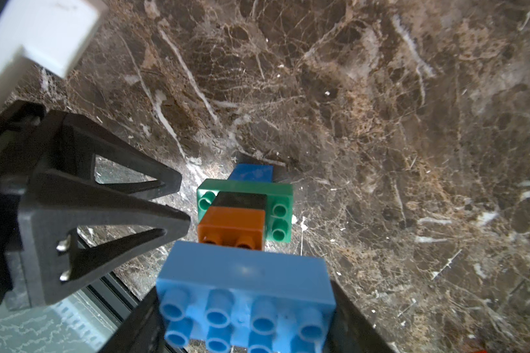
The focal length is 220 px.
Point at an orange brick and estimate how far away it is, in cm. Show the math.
Location: (230, 226)
Edge pixels: (199, 223), (264, 230)
Apparent span = √((264 - 199)² + (230 - 223)²) = 65 px
Real span ≈ 3.2 cm
Depth = focal length · real span / apparent span = 220 · 3.2 / 65 = 10.8 cm
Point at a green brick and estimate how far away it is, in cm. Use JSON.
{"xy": [278, 213], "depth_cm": 13.8}
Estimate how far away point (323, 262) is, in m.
0.088
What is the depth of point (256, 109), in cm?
18.1
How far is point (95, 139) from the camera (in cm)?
13.8
